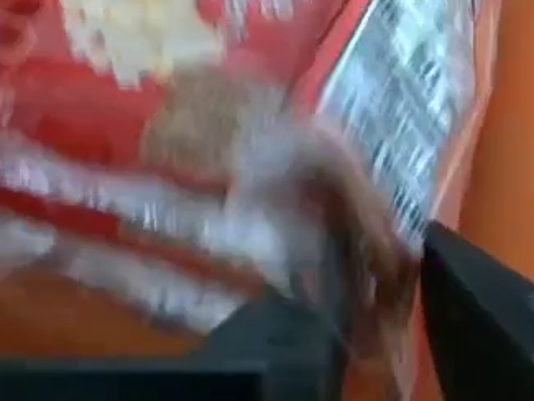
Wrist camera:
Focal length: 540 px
Q1. how far is the red packet at [227, 97] off the gripper line vertically in the hand cam
Tell me briefly.
A1. Target offset 19 mm up.

Q2. how far in front of the tool tip is the red packet at [227, 97], along the approach
Answer in a sentence.
A2. That'd be 40 mm.

Q3. Which way should the end effector shift to line up with the red packet at [227, 97], left or right? Tell me briefly.
A3. Confirmed: left.

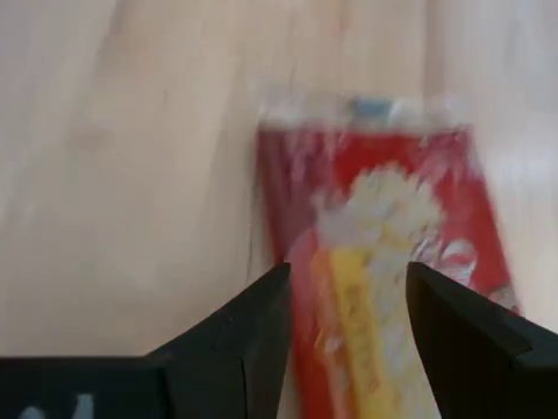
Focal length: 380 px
Q4. how far in front of the tool tip is the bag at [379, 233], along the approach
Answer in a sentence.
A4. That'd be 31 mm.

Q5. Which way should the end effector shift to line up with the bag at [379, 233], left or right? Tell me briefly.
A5. Confirmed: right.

